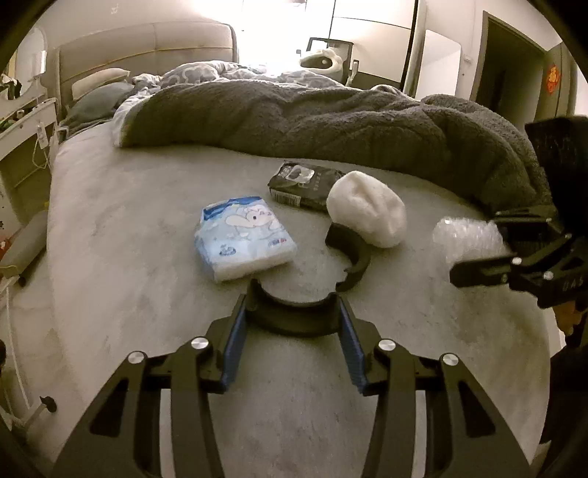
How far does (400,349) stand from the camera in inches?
2.82

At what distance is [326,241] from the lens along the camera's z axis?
170mm

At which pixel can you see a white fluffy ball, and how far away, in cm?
(368, 215), 14.9 cm

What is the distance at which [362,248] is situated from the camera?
148 mm

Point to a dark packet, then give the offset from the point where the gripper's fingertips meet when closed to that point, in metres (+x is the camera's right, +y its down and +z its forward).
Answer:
[301, 184], offset (0.009, -0.089, 0.071)

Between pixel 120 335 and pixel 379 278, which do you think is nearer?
pixel 120 335

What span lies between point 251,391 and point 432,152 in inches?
13.11

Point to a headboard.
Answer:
(147, 47)

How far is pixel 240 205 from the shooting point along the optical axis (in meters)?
0.171

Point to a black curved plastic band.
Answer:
(294,312)

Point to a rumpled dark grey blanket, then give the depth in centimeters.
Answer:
(331, 121), 26.7 centimeters

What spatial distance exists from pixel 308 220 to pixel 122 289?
15.7 centimetres

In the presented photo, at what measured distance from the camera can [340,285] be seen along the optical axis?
0.139m

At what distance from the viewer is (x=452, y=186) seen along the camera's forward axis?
0.870ft

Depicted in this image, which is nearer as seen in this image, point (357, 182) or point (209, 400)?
point (209, 400)

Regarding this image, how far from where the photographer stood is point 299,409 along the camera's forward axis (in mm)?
87

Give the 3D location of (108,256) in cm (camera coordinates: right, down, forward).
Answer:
(-15.2, 1.1, 14.1)

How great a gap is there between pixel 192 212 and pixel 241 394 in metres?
0.152

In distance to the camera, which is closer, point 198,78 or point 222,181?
point 222,181

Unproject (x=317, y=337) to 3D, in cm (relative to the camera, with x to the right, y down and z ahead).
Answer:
(1.3, 5.1, 11.5)

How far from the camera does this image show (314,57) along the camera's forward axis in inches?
55.29

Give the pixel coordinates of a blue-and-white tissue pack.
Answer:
(242,237)

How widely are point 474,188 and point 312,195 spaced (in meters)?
0.246
